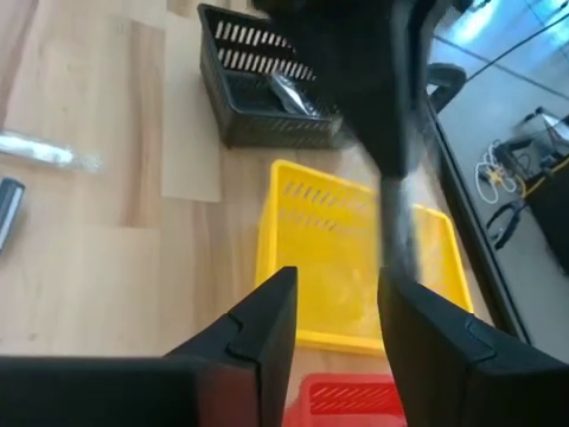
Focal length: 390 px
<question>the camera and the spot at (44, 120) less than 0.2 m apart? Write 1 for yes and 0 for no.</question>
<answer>0</answer>
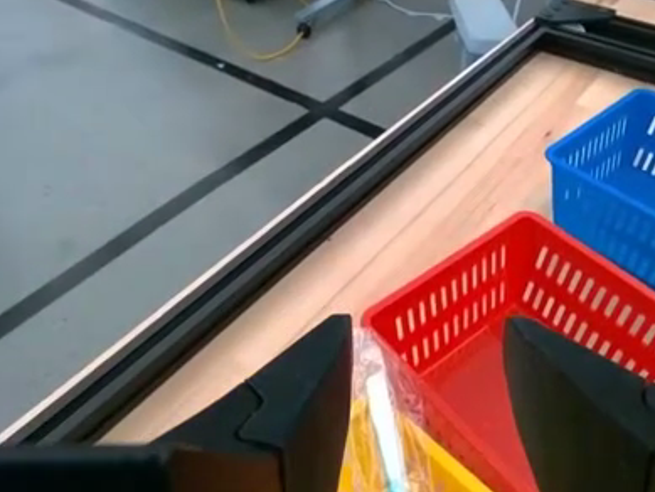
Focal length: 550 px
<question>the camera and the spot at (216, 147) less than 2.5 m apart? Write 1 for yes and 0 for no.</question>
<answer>1</answer>
